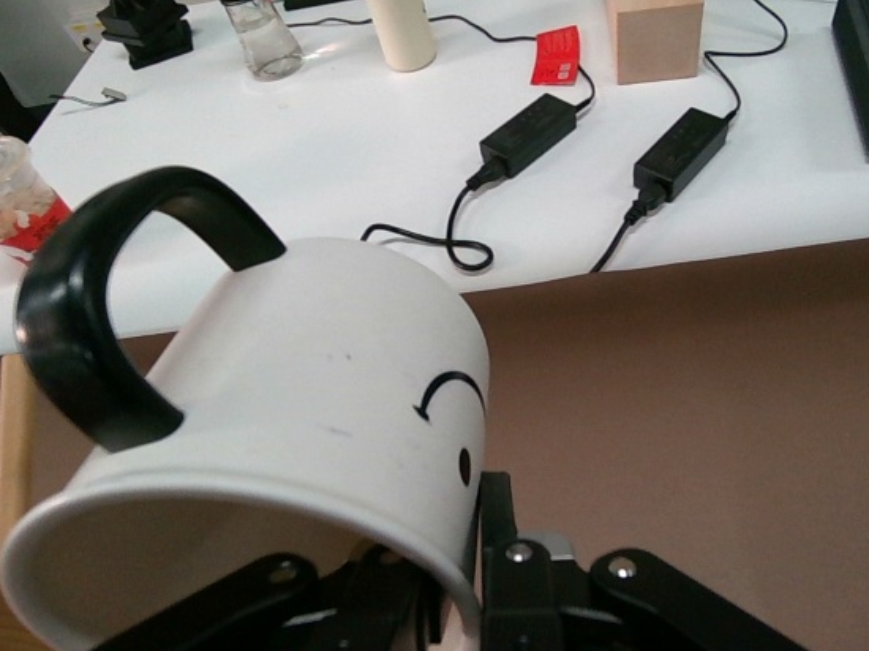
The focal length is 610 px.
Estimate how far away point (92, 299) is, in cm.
9.5
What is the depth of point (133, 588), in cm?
14.5
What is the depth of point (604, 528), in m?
0.407
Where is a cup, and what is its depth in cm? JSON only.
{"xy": [307, 421], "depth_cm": 12.0}
